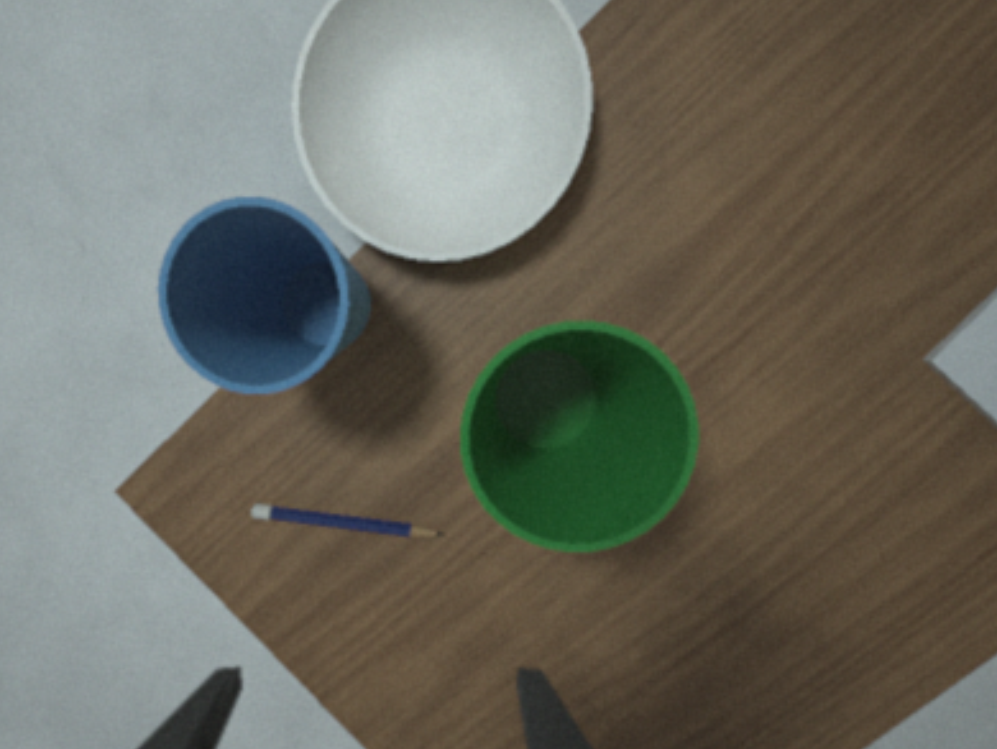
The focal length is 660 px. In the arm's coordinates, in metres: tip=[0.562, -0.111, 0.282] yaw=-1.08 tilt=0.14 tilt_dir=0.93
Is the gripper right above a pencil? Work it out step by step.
Pencil: at (341, 522)
Going straight down, the gripper lands at: (446, 433)
Error right in the picture ≈ -0.055 m
Error up in the picture ≈ -0.045 m
Picture right, in the arm's axes = (cos(yaw), sin(yaw)) = (cos(-1.08), sin(-1.08)) = (0.471, -0.882)
Picture up, in the arm's axes = (-sin(yaw), cos(yaw)) = (0.882, 0.471)
Move = error right · picture right + error up · picture up = -0.055 · (0.471, -0.882) + (-0.045) · (0.882, 0.471) = (-0.066, 0.027) m
Target = tip + move = (0.562, -0.111) + (-0.066, 0.027) = (0.496, -0.084) m
Length of the move = √((-0.066)² + 0.027²) = 0.071 m
Lined up (within 0.02 m)? 0.071 ≥ 0.02, so no
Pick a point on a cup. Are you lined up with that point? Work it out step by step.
Cup: at (579, 435)
Going straight down, the gripper lands at: (446, 433)
Error right in the picture ≈ 0.066 m
Error up in the picture ≈ 0.000 m
Picture right, in the arm's axes = (cos(yaw), sin(yaw)) = (cos(-1.08), sin(-1.08)) = (0.471, -0.882)
Picture up, in the arm's axes = (-sin(yaw), cos(yaw)) = (0.882, 0.471)
Move = error right · picture right + error up · picture up = 0.066 · (0.471, -0.882) + 0.000 · (0.882, 0.471) = (0.031, -0.058) m
Target = tip + move = (0.562, -0.111) + (0.031, -0.058) = (0.593, -0.169) m
Length of the move = √(0.031² + (-0.058)²) = 0.066 m
Lined up (within 0.02 m)? 0.066 ≥ 0.02, so no
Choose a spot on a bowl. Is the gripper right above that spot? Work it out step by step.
Bowl: at (440, 100)
Going straight down, the gripper lands at: (446, 433)
Error right in the picture ≈ -0.002 m
Error up in the picture ≈ 0.160 m
Picture right, in the arm's axes = (cos(yaw), sin(yaw)) = (cos(-1.08), sin(-1.08)) = (0.471, -0.882)
Picture up, in the arm's axes = (-sin(yaw), cos(yaw)) = (0.882, 0.471)
Move = error right · picture right + error up · picture up = -0.002 · (0.471, -0.882) + 0.160 · (0.882, 0.471) = (0.140, 0.077) m
Target = tip + move = (0.562, -0.111) + (0.140, 0.077) = (0.702, -0.034) m
Length of the move = √(0.140² + 0.077²) = 0.160 m
Lined up (within 0.02 m)? 0.160 ≥ 0.02, so no
